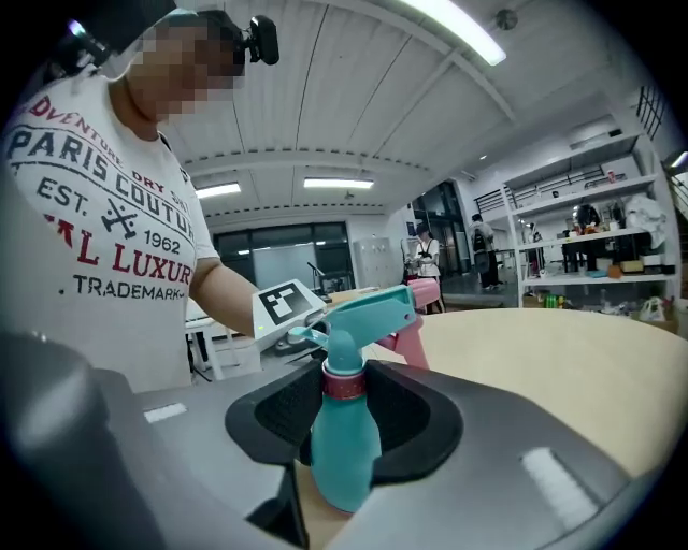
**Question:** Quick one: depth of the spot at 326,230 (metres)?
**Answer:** About 4.375m.

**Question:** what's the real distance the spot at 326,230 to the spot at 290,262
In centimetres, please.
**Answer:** About 131.5cm.

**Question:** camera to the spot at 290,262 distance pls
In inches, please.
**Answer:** About 161.0in.

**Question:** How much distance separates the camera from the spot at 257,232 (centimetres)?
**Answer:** About 379.7cm.

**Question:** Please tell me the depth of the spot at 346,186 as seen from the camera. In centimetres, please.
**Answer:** About 253.3cm.

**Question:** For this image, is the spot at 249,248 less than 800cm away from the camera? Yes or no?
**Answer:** Yes.

